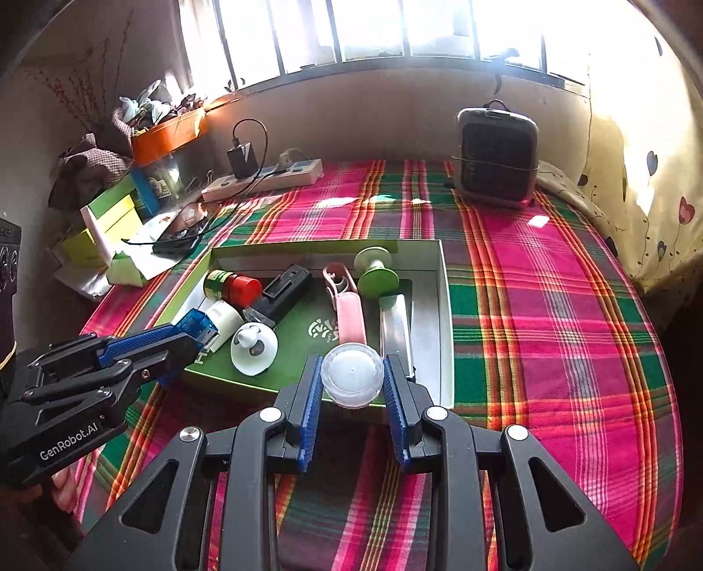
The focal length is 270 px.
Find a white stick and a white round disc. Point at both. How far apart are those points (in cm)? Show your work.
White stick: at (395, 325), depth: about 19.4 cm
White round disc: at (253, 349), depth: about 18.4 cm
Difference in the image plane: about 10.4 cm
Depth difference = 19.4 - 18.4 = 1.0 cm
Total distance = sqrt(difference in the image plane^2 + depth difference^2) = sqrt(10.4^2 + 1.0^2) = 10.4 cm
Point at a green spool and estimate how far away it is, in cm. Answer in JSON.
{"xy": [375, 274], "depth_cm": 20.6}
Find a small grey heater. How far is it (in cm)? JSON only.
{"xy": [499, 157], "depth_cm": 27.0}
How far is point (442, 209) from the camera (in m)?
0.322
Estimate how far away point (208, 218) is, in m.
0.400
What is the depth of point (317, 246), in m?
0.245
